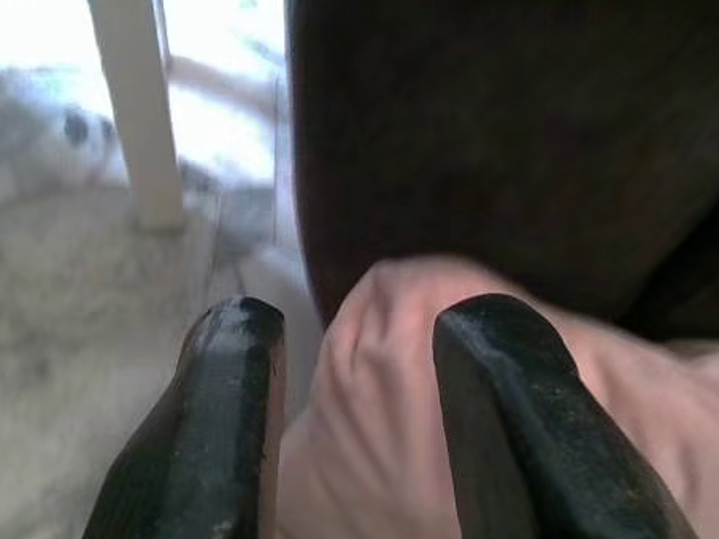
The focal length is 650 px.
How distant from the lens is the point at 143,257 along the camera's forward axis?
2.245 feet

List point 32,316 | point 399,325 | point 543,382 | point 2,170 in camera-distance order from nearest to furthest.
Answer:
point 543,382 → point 399,325 → point 32,316 → point 2,170

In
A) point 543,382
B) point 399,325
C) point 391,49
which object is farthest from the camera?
point 399,325

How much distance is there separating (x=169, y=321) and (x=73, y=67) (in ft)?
1.383

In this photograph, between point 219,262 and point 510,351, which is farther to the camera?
point 219,262

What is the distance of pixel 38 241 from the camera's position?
2.227 feet

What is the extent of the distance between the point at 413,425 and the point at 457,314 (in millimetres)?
205

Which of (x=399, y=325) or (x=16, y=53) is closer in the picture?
(x=399, y=325)

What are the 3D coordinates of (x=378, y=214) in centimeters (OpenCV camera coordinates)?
(1.0, -2.9, 34.2)

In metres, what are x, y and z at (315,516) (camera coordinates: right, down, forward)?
(-0.024, 0.136, 0.349)

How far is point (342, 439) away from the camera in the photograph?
0.312 metres

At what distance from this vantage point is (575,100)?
0.876 feet

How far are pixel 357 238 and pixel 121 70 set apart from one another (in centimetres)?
29.2

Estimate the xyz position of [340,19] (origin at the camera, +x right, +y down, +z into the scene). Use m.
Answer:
(-0.007, -0.095, 0.247)

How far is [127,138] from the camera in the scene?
59.1 cm

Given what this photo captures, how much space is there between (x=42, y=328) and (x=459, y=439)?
625 mm

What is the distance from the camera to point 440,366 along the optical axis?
10.2 cm

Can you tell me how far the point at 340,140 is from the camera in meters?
0.302

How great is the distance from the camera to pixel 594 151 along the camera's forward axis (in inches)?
11.58

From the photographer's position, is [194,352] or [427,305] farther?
[427,305]

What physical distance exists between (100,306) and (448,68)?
504 mm

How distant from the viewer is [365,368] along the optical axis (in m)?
0.293

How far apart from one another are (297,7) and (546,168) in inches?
5.32
